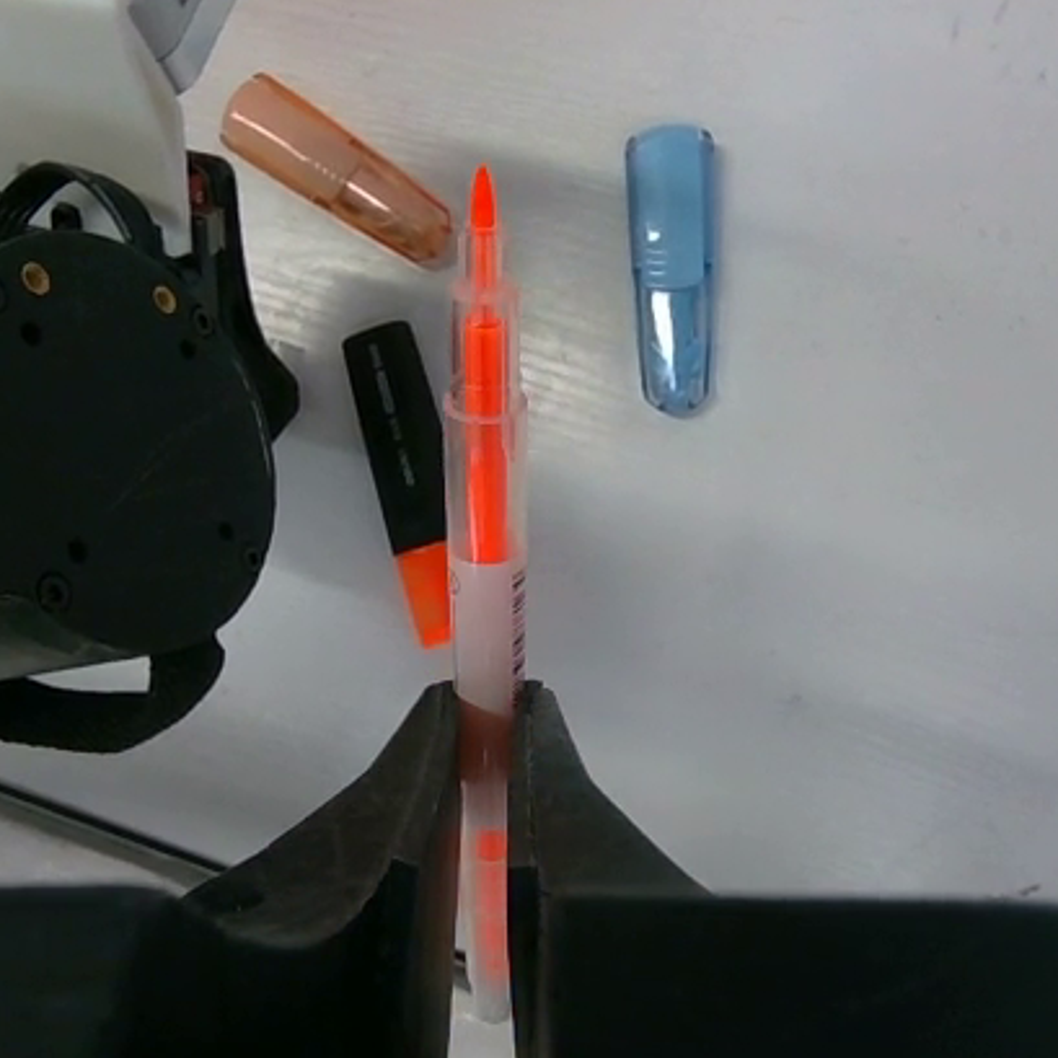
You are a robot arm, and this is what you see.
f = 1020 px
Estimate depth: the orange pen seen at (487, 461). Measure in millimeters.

116

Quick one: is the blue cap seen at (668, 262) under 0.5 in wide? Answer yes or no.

no

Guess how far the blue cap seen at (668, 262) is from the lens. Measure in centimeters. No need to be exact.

31

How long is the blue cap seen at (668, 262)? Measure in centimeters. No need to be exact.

9

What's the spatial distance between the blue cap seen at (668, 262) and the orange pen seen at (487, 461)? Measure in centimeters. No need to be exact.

21

